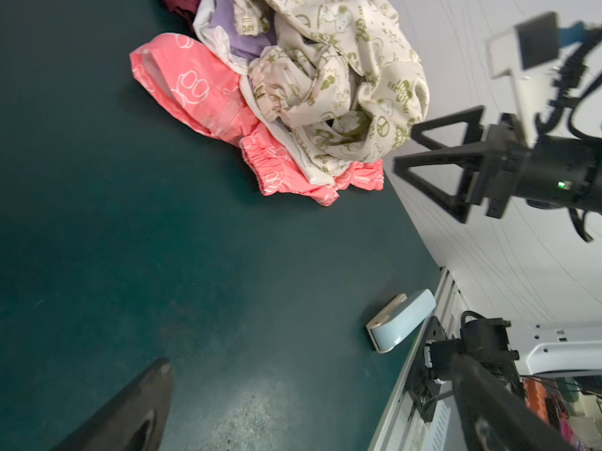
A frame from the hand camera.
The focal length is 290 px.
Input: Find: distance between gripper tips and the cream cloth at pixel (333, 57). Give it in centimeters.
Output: ~39.1 cm.
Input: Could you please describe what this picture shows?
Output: A dark green tabletop holds a heap of cream, pink and purple fabric near the top and a small light blue and white object near its right edge, with a black robotic gripper and other robot parts visible on the right.
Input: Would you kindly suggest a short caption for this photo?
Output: Crumpled fabrics on a dark green table beside a robotic gripper.
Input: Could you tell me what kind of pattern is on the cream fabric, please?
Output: It has a scattered print of small olive-green designs.
